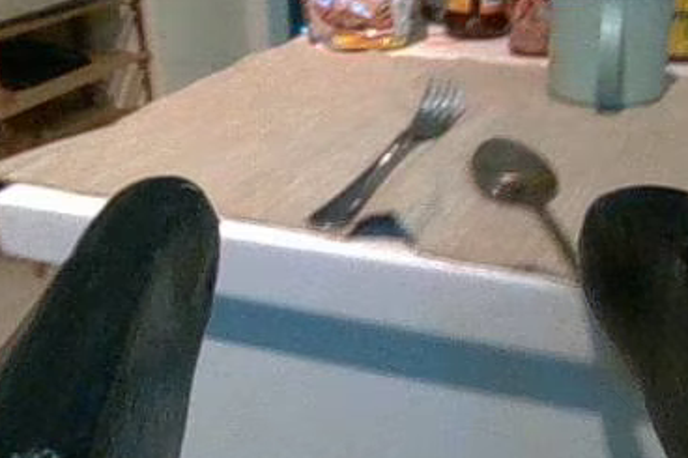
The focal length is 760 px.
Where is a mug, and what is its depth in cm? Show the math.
Position in the image: (614, 14)
Edge pixels: (550, 35), (667, 42)
Size in pixels = sqrt((667 - 550)^2 + (42 - 35)^2) = 117 px
Physical size ≈ 7.4 cm
Distance from the camera = focal length * physical size / size in pixels = 760 * 7.4 / 117 = 48.1 cm
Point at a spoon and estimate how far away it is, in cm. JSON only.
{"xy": [515, 172], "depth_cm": 39.0}
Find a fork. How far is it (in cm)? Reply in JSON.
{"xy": [444, 103], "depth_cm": 48.9}
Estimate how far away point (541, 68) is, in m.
0.601
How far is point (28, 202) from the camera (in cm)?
41.4
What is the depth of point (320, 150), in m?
0.456
